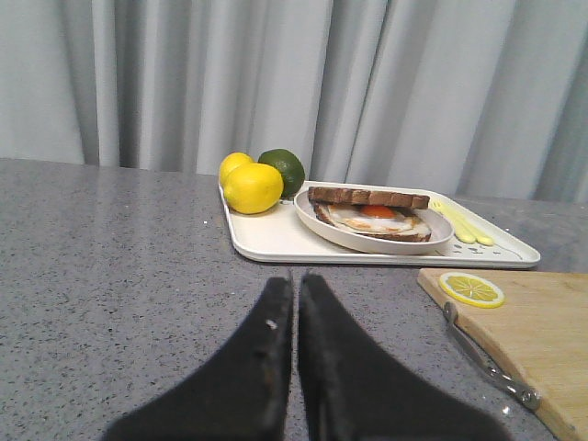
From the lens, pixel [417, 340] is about 36.0 centimetres away.
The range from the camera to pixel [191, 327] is 33.8 centimetres.
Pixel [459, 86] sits 79.2 centimetres from the camera.
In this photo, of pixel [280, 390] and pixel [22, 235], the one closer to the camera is pixel [280, 390].
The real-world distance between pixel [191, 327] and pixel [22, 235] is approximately 22.1 centimetres.
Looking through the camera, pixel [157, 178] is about 66.4 centimetres away.
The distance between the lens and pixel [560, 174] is 90.7 centimetres.
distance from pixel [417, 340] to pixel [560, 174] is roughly 71.7 centimetres
